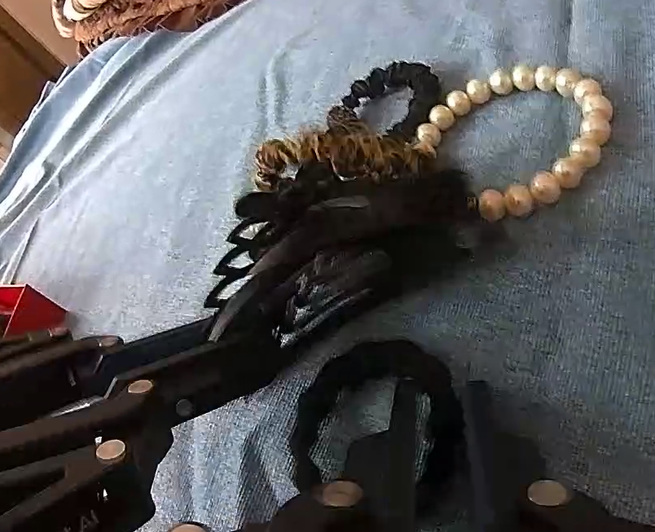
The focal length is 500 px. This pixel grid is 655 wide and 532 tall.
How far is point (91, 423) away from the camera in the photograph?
10.5 centimetres

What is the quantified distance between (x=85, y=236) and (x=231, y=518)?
27.9 centimetres

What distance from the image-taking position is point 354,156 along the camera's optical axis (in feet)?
0.47

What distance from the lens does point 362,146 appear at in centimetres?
14.5

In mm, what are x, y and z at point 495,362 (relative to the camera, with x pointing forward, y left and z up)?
(124, -43, -26)

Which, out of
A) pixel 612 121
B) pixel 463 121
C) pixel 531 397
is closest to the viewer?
pixel 531 397

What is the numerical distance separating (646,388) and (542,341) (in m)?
0.03

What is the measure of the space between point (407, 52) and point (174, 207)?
154 mm

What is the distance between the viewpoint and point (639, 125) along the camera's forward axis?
5.04 inches

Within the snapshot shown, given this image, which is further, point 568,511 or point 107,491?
point 107,491

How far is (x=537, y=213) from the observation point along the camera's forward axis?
13.8 centimetres

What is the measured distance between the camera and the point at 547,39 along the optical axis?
170mm

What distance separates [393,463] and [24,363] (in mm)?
122

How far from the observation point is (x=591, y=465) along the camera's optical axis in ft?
0.32

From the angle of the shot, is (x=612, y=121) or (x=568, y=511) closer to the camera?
(x=568, y=511)

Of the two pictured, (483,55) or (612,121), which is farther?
(483,55)

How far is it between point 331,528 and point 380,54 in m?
0.22

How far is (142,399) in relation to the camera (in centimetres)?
11.6

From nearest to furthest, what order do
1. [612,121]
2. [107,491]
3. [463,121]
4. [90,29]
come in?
1. [107,491]
2. [612,121]
3. [463,121]
4. [90,29]

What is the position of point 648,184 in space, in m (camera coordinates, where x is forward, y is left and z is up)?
(0.118, -0.089, 0.023)

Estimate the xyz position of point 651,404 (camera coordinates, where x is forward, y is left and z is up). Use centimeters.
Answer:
(9.3, -7.2, -3.2)

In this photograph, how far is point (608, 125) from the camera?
13.2 cm

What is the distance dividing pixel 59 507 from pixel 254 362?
0.08 meters
